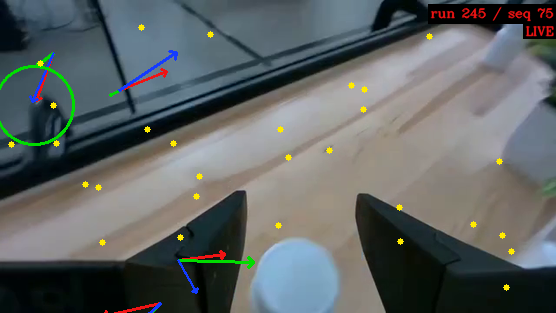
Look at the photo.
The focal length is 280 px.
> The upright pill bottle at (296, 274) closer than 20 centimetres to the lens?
Yes.
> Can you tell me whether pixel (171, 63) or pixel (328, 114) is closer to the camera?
pixel (328, 114)
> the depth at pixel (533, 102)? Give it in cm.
37.8
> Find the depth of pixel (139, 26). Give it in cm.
245.7
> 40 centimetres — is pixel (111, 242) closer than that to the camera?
Yes.
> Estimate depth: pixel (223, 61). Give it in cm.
213.9
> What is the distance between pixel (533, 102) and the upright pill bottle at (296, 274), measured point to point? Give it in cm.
44.0
